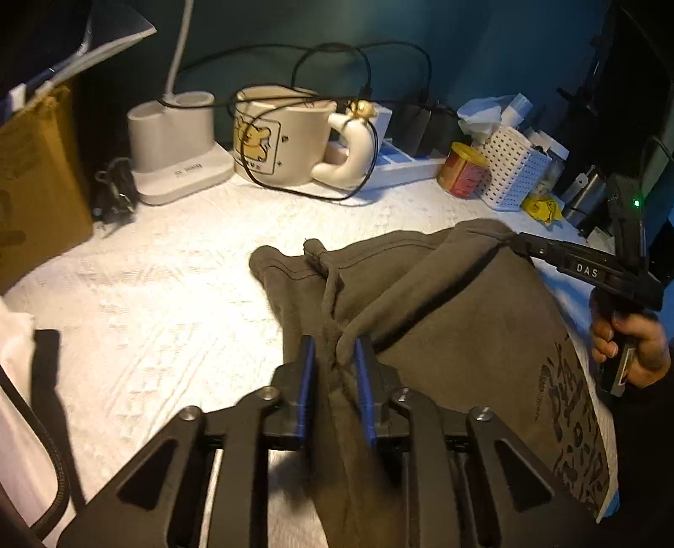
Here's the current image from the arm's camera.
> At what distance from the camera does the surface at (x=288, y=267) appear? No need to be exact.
16 cm
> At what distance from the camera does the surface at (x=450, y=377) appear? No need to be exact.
13 cm
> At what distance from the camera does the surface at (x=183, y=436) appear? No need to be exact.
5 cm
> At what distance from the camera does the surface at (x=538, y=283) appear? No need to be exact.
18 cm
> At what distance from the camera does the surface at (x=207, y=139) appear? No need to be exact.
21 cm
